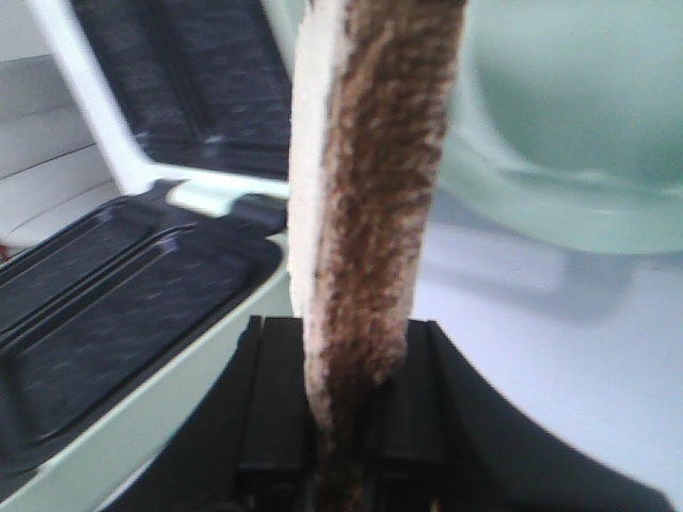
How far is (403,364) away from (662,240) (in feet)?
0.409

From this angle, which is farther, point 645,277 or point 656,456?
point 656,456

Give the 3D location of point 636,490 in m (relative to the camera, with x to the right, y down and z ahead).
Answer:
(0.037, 0.032, 0.066)

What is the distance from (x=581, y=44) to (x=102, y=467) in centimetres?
21.8

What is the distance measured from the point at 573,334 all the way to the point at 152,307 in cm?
19.6

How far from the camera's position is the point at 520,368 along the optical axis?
0.919 ft

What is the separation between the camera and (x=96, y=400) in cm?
20.3

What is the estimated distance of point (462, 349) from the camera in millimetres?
310

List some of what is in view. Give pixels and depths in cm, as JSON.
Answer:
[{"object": "slice", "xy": [368, 181], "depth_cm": 7.1}]

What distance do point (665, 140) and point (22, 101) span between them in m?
1.529

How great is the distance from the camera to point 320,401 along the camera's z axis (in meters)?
0.084

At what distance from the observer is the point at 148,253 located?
0.292 m

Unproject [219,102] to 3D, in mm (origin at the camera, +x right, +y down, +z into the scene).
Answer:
(-65, -69, 279)

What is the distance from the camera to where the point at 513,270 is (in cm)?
25.2

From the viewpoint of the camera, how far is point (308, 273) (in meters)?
0.080

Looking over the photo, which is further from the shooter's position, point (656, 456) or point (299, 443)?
point (656, 456)

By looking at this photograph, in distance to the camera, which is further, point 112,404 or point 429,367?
point 112,404

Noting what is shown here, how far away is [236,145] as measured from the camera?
285 mm
